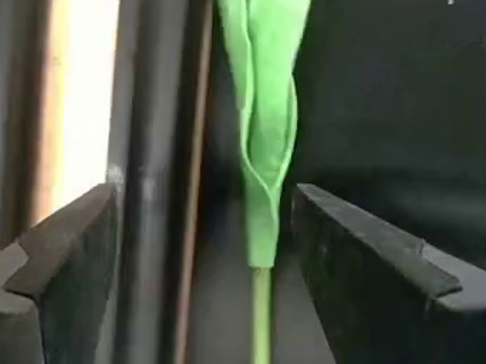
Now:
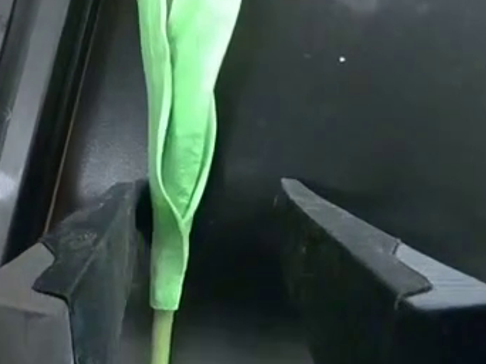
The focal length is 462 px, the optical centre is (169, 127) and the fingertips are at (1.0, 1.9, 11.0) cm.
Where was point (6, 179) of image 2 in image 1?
[154, 183]
